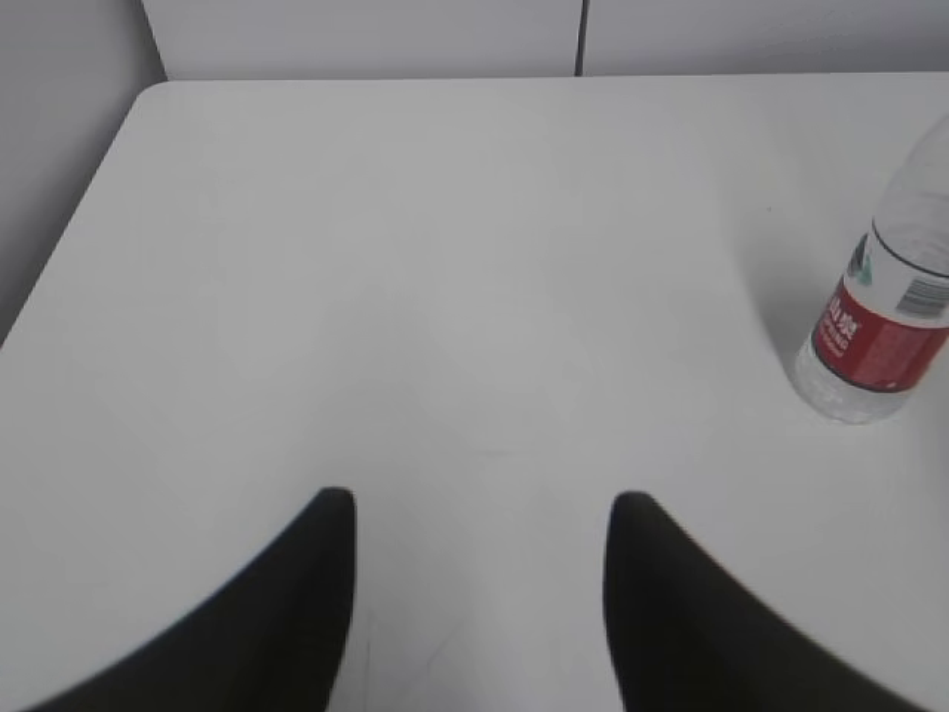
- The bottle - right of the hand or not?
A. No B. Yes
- B. Yes
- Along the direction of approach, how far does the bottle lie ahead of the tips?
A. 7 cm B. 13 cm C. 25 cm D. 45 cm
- C. 25 cm
